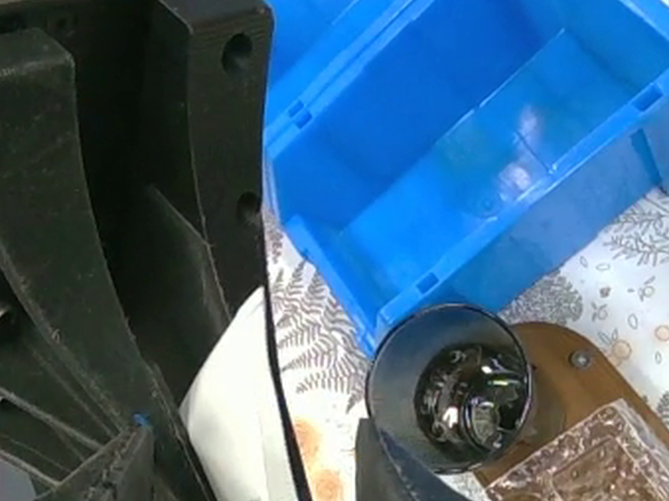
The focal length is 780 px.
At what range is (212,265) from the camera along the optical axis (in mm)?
154

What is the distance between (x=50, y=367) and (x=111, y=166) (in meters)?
0.05

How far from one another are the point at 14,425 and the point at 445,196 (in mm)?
419

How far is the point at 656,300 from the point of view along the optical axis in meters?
0.47

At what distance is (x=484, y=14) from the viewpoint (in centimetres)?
50.1

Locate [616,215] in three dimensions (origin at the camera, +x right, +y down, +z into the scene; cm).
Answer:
(16.9, -1.9, 49.0)

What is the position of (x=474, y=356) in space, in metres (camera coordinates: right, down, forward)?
(0.074, 0.057, 0.418)

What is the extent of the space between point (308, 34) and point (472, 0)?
186 millimetres

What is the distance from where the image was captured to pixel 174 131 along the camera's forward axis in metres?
0.15

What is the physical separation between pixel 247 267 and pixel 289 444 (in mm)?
40

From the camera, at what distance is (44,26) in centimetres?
12.9

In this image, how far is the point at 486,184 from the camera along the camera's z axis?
0.54 meters

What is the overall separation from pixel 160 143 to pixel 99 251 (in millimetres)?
27

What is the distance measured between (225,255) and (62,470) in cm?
6.3

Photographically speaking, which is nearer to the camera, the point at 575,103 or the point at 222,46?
the point at 222,46

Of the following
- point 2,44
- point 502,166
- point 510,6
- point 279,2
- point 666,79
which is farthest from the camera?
point 279,2

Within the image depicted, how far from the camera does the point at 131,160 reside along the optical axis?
159 millimetres

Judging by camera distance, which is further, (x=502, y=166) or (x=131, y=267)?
(x=502, y=166)

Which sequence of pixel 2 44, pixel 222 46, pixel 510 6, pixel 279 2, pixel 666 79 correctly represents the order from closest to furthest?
pixel 2 44 → pixel 222 46 → pixel 666 79 → pixel 510 6 → pixel 279 2

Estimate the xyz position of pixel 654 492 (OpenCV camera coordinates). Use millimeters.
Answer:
(142, 108, 347)

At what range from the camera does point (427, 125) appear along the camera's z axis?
0.55 metres

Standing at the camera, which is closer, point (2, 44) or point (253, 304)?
point (2, 44)

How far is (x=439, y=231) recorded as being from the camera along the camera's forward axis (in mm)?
550
